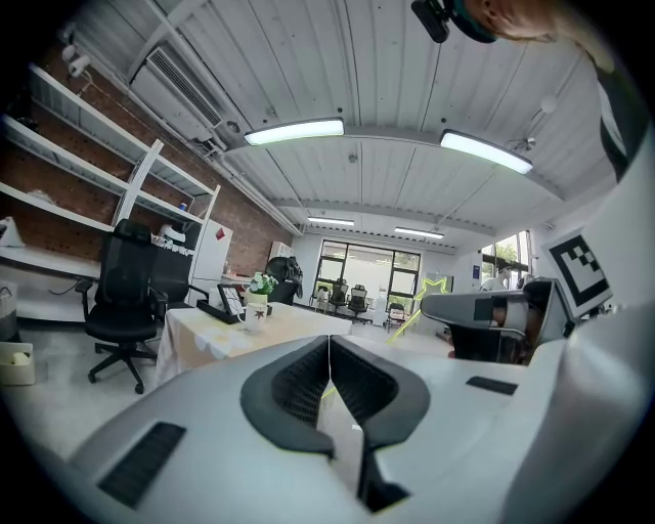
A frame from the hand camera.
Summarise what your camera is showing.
A fisheye view over a gripper shows an office-like room with a cloth-covered table, black chairs, white shelves and large windows.
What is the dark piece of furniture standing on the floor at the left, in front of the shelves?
It is a black office chair on wheels.
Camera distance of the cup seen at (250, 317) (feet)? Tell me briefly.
Close to 1.6 ft.
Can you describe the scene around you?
You are in a bright room with a white ribbed ceiling, long ceiling lights and a brick wall lined with white shelves. A table with a light cloth holds a small green plant, and black office chairs stand nearby. Large dark-framed windows are at the far end, and a gripper with black jaws fills the foreground.
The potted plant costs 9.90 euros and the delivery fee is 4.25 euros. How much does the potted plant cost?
9.90 euros
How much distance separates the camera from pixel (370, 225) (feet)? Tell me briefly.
Its depth is about 14.4 ft.
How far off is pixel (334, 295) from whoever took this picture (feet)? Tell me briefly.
Its depth is about 15.9 ft.
